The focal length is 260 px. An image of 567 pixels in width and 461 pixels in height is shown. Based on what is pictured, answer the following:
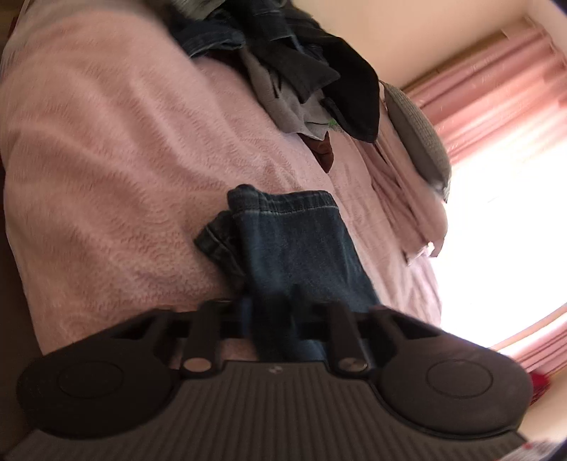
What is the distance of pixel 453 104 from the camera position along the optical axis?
1354 millimetres

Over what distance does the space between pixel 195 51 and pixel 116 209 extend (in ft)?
0.67

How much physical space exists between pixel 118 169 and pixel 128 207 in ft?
0.07

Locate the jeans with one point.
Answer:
(293, 244)

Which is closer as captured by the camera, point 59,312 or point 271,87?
point 59,312

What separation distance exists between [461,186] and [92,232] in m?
1.94

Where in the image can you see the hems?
(279, 202)

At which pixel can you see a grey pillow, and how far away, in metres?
[418,134], 0.693 metres

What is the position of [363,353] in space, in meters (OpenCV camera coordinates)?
(0.024, 0.034, 0.067)

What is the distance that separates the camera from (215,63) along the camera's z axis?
10.21 inches

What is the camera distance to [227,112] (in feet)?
0.74

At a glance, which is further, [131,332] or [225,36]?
[225,36]

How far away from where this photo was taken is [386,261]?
486 millimetres

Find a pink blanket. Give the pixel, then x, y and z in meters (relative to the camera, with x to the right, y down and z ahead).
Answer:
(106,159), at (-0.085, -0.036, 0.107)

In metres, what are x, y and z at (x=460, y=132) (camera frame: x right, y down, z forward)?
(1.233, -0.676, 1.373)

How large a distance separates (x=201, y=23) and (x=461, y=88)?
1.89 m

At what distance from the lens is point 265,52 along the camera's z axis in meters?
0.28

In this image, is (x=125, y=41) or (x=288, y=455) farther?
(x=125, y=41)

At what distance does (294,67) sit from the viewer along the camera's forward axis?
0.30 metres

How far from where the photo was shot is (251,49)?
0.935 ft

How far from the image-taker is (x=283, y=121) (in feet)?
1.01
